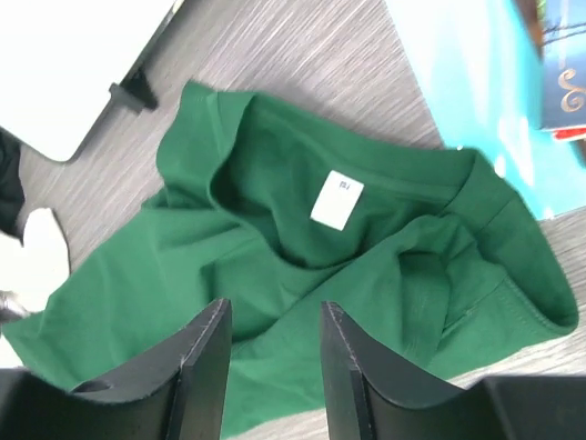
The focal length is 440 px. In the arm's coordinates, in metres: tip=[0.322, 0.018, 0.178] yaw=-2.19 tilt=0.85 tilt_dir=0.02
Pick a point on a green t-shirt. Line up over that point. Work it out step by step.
Green t-shirt: at (441, 262)
Going straight down, the gripper lands at: (392, 251)
Error right in the picture ≈ 0.021 m
Error up in the picture ≈ -0.009 m
Picture right, in the arm's axes = (cos(yaw), sin(yaw)) = (cos(-2.19), sin(-2.19)) = (-0.580, -0.814)
Picture up, in the arm's axes = (-sin(yaw), cos(yaw)) = (0.814, -0.580)
Move = error right · picture right + error up · picture up = 0.021 · (-0.580, -0.814) + (-0.009) · (0.814, -0.580) = (-0.020, -0.012) m
Goal = tip + move = (0.322, 0.018) + (-0.020, -0.012) = (0.302, 0.006) m
Length of the move = √((-0.020)² + (-0.012)²) = 0.023 m
Lined up before moving (within 0.02 m)? 0.023 ≥ 0.02, so no
